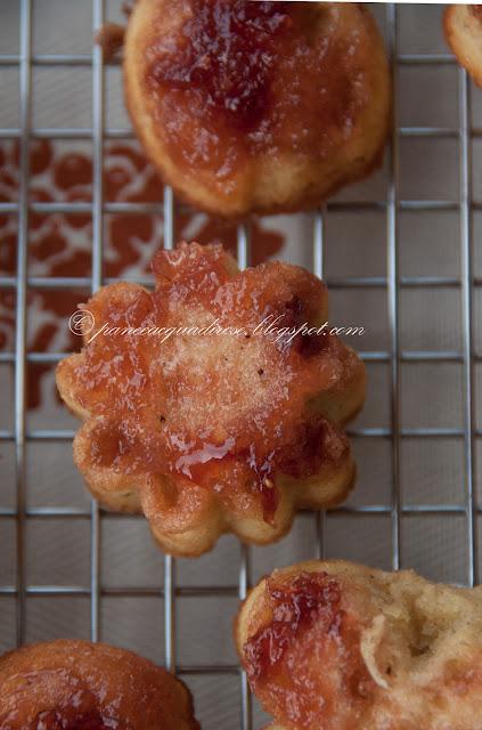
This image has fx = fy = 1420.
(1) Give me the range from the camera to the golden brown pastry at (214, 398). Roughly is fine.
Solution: The camera is 31 centimetres from the golden brown pastry at (214, 398).
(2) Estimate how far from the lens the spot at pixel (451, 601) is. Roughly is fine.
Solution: Roughly 30 centimetres.
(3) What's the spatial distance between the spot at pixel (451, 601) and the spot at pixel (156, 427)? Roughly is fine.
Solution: approx 7 centimetres
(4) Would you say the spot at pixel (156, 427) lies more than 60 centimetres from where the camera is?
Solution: no
